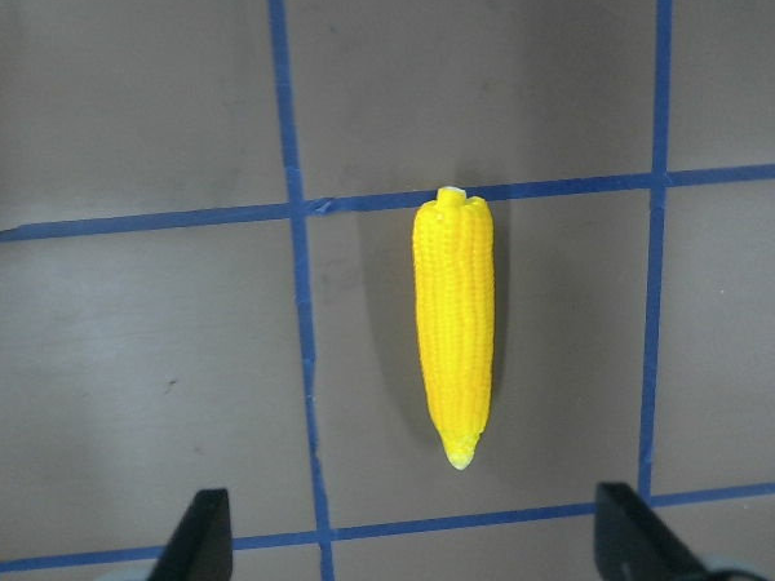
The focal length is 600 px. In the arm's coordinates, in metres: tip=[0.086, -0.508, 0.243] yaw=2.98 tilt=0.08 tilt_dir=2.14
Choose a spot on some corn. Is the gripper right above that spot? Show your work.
Corn: pixel (452, 224)
Going straight down, the gripper lands at: (366, 312)
Offset right in the image ≈ 0.049 m
Offset up in the image ≈ 0.060 m
Image right, in the arm's axes = (cos(yaw), sin(yaw)) = (cos(2.98), sin(2.98)) = (-0.987, 0.161)
Image up, in the arm's axes = (-sin(yaw), cos(yaw)) = (-0.161, -0.987)
Move = offset right × image right + offset up × image up = 0.049 × (-0.987, 0.161) + 0.060 × (-0.161, -0.987) = (-0.058, -0.051) m
Target = tip + move = (0.086, -0.508) + (-0.058, -0.051) = (0.028, -0.559) m
Distance to move = √((-0.058)² + (-0.051)²) = 0.077 m
Lined up (within 0.02 m)? 0.077 ≥ 0.02, so no
